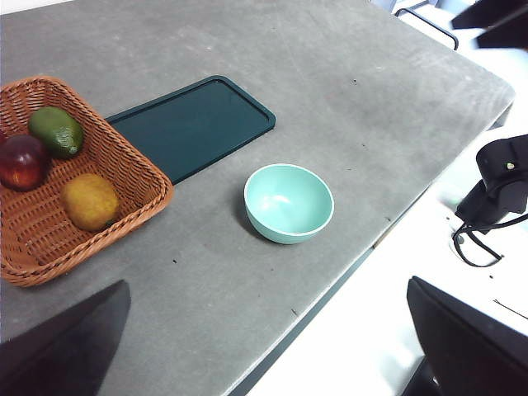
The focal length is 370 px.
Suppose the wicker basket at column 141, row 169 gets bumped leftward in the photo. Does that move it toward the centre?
no

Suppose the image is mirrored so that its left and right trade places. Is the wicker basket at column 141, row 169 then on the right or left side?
right

